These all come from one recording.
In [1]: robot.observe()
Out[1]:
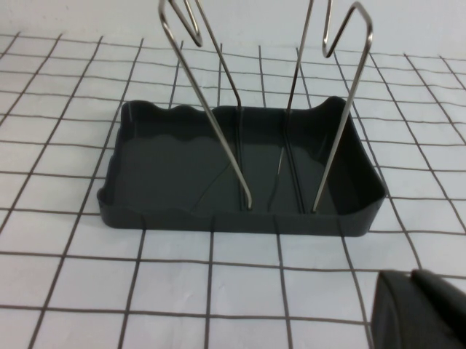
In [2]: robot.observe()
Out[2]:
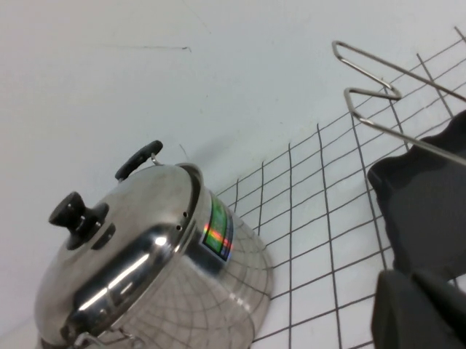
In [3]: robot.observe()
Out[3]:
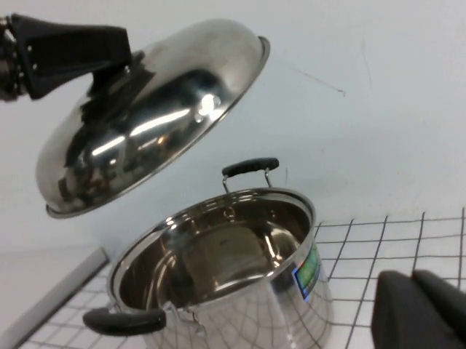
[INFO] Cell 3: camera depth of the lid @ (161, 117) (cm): 26.6
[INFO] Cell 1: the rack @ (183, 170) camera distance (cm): 37.6
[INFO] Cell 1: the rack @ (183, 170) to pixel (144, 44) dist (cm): 24.4
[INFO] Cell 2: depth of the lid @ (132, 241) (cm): 36.7
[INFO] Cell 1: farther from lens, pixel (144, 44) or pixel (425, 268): pixel (144, 44)
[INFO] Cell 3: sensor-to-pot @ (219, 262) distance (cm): 55.9
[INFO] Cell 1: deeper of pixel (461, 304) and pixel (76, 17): pixel (76, 17)
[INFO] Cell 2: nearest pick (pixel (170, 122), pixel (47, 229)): pixel (170, 122)
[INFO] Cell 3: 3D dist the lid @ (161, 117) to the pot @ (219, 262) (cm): 32.6
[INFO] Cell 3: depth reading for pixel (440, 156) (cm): 55.5
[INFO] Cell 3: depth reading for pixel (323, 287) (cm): 45.0
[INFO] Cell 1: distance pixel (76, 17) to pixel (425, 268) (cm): 46.8
